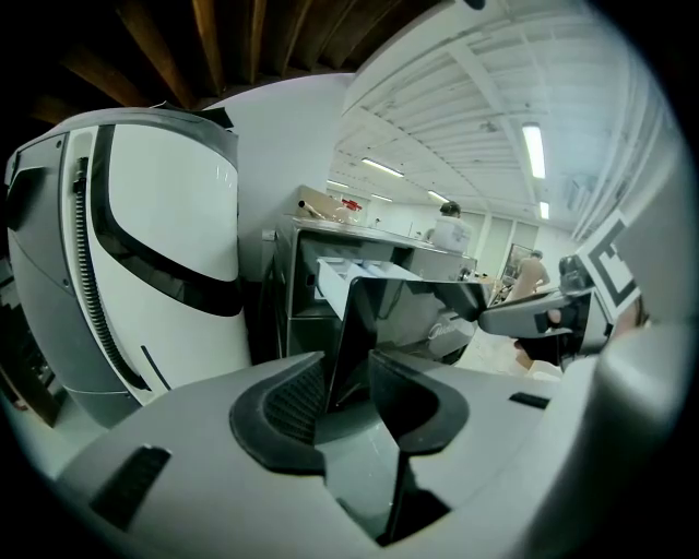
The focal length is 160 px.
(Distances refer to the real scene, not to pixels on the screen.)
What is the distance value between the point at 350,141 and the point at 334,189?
271.3 centimetres

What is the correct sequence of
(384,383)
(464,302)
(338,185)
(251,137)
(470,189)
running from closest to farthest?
(384,383)
(464,302)
(251,137)
(470,189)
(338,185)

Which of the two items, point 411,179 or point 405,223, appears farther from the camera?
point 405,223

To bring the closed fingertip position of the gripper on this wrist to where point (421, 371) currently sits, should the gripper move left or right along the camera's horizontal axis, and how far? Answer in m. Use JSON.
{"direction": "right", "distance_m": 0.030}

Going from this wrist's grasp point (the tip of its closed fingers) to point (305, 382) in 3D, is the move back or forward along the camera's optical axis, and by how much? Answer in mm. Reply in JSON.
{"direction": "back", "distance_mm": 25}

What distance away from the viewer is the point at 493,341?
191.5 centimetres

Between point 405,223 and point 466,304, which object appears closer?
point 466,304

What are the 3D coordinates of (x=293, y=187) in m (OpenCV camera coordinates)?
(-0.505, -0.826, 1.406)

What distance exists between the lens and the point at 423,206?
546.1 cm

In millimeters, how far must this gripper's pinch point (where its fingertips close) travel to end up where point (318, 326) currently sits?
162

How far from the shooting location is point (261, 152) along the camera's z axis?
1109 mm

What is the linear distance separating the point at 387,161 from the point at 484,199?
304.2 centimetres

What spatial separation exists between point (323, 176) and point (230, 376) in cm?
182.8

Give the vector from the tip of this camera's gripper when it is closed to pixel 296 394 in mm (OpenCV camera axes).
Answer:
(-36, 12, -34)

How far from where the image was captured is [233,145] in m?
0.300

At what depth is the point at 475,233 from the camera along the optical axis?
4.495m

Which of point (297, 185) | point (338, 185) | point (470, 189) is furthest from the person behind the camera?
point (338, 185)

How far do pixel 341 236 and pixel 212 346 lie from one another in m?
0.393

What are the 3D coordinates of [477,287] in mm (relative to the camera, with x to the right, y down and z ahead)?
(134, 13, 143)

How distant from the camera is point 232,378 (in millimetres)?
67

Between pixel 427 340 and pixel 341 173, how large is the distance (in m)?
5.347

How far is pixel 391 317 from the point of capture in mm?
115

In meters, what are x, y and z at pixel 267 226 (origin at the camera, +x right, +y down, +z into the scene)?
(-0.741, -0.448, 1.411)

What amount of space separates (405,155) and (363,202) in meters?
3.332

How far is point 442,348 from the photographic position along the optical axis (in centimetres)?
14.6

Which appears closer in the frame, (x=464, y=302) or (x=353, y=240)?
(x=464, y=302)

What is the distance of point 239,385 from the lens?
0.062m
